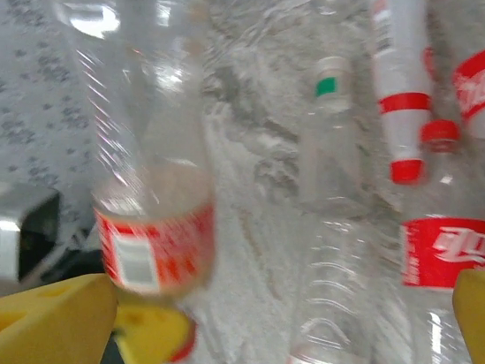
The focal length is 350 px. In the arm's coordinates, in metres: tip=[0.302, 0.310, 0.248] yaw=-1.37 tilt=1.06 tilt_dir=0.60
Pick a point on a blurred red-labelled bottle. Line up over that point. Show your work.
Blurred red-labelled bottle: pixel (157, 247)
Going straight down, the gripper lands at: (460, 319)
Error right in the image ≈ -0.091 m
Error up in the image ≈ 0.029 m
Image right, in the arm's axes = (cos(yaw), sin(yaw)) = (cos(-1.37), sin(-1.37)) = (0.199, -0.980)
Image up, in the arm's axes = (-sin(yaw), cos(yaw)) = (0.980, 0.199)
Move = error right × image right + error up × image up = -0.091 × (0.199, -0.980) + 0.029 × (0.980, 0.199) = (0.010, 0.095) m
Goal = tip + move = (0.302, 0.310) + (0.010, 0.095) = (0.312, 0.405) m
Length of the move = √(0.010² + 0.095²) = 0.096 m
Lined up before moving (within 0.02 m)? 0.096 ≥ 0.02, so no
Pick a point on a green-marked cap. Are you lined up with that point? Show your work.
Green-marked cap: pixel (332, 85)
Going straight down, the gripper lands at: (460, 319)
Error right in the image ≈ -0.057 m
Error up in the image ≈ 0.215 m
Image right, in the arm's axes = (cos(yaw), sin(yaw)) = (cos(-1.37), sin(-1.37)) = (0.199, -0.980)
Image up, in the arm's axes = (-sin(yaw), cos(yaw)) = (0.980, 0.199)
Move = error right × image right + error up × image up = -0.057 × (0.199, -0.980) + 0.215 × (0.980, 0.199) = (0.199, 0.099) m
Goal = tip + move = (0.302, 0.310) + (0.199, 0.099) = (0.501, 0.409) m
Length of the move = √(0.199² + 0.099²) = 0.222 m
Lined up (within 0.02 m)? 0.222 ≥ 0.02, so no
